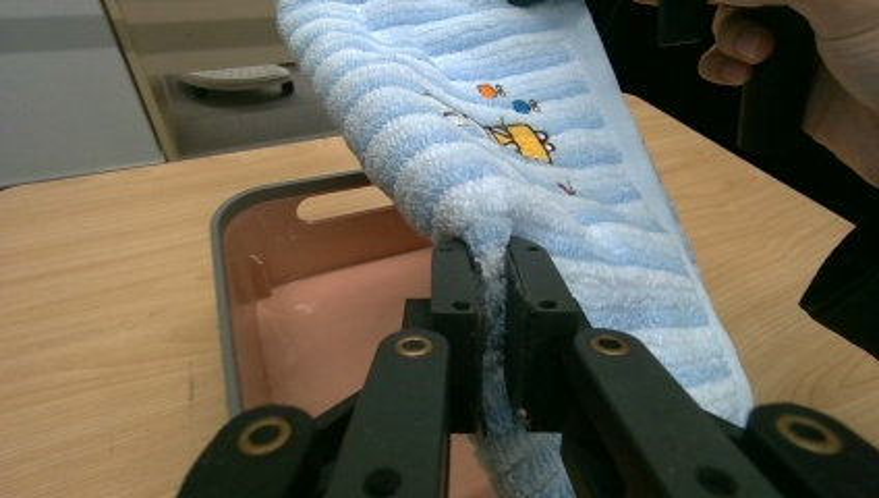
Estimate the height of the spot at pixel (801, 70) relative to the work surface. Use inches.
8.4 inches.
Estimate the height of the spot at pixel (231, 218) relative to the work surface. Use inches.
3.1 inches.
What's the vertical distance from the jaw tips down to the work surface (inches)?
7.6 inches.
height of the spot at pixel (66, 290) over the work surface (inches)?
0.0 inches.
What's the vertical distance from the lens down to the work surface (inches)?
10.8 inches.
